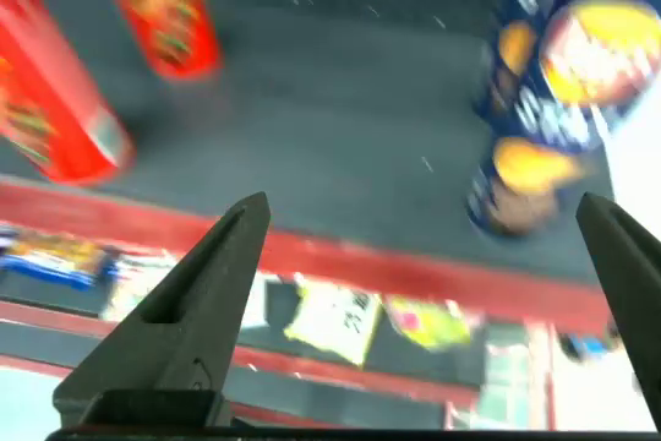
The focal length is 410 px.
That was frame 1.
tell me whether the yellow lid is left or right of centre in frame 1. right
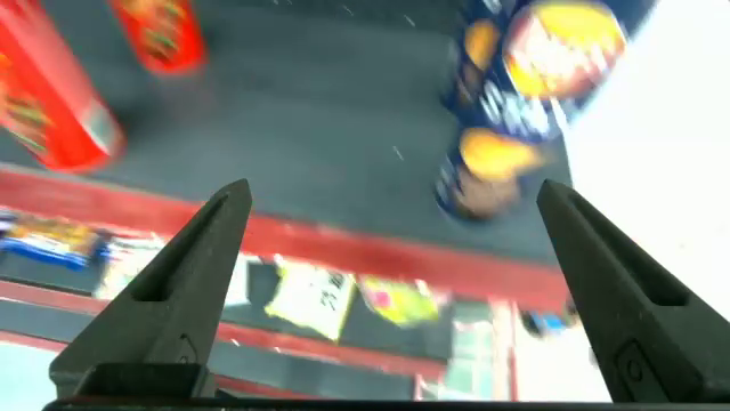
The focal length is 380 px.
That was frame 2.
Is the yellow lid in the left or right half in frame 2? right
